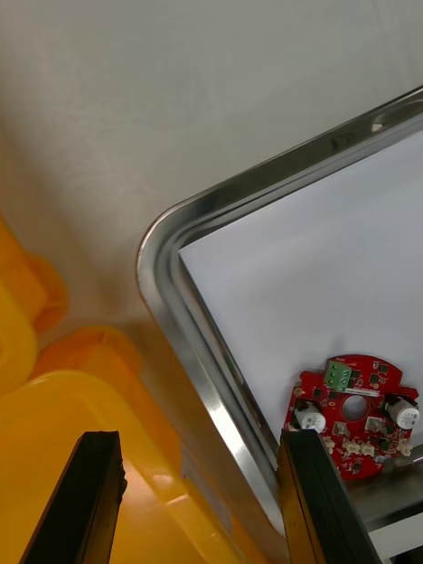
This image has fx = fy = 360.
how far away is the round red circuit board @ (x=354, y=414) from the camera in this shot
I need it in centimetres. 24.7
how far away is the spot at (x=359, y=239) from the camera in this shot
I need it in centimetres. 21.6
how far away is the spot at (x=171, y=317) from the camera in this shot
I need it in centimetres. 19.3
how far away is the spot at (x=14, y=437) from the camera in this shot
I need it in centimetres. 24.3
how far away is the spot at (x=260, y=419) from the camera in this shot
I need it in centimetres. 24.8
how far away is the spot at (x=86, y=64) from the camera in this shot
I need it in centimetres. 18.0
